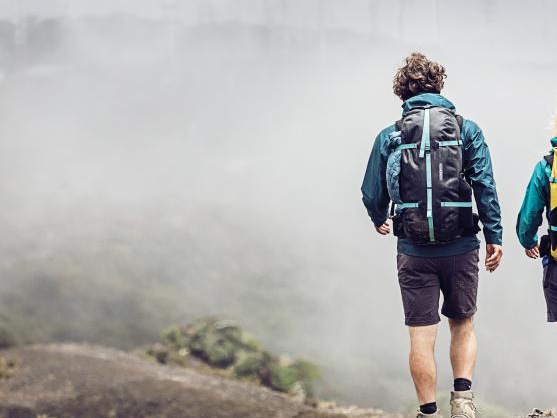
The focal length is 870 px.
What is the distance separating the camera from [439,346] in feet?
104

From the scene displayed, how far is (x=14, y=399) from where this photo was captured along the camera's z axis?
1751 cm

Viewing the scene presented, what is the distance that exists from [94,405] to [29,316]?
49.4ft

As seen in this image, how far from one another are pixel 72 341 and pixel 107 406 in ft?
45.0

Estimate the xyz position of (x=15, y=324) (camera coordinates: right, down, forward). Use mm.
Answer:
(-8504, 3748, 28849)

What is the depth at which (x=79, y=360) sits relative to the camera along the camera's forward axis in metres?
20.2

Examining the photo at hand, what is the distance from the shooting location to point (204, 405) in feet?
51.0

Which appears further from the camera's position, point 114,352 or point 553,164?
point 114,352

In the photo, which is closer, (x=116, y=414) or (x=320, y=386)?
(x=116, y=414)

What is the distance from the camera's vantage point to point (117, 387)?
1733 centimetres

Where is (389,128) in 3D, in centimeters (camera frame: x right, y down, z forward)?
(76, -55, 593)

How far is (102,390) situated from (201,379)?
7.13 ft

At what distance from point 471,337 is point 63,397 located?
12.9m

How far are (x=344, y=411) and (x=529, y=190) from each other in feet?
27.0

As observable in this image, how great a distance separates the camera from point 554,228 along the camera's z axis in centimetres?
572

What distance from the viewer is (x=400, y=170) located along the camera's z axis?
5812 mm

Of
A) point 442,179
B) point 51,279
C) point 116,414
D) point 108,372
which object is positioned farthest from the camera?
point 51,279

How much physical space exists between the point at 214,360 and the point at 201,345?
99 centimetres

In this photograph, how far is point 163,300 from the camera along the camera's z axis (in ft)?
113

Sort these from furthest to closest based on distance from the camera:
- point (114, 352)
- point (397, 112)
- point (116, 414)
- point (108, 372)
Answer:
point (397, 112) → point (114, 352) → point (108, 372) → point (116, 414)

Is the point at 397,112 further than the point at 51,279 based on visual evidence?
Yes

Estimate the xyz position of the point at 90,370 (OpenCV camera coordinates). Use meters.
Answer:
(-4.05, 3.49, 19.12)

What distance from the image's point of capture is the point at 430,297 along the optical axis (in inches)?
236
